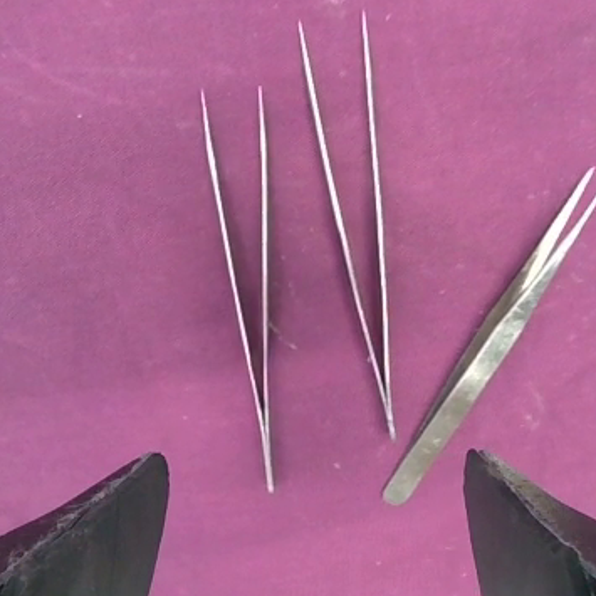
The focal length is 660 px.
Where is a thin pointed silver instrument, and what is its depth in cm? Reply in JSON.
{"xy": [497, 336], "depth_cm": 21.2}
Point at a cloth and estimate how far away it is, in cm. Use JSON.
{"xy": [15, 269], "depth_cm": 19.5}
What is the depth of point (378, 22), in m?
0.177
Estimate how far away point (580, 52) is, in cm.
18.4
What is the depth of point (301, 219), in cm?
19.7
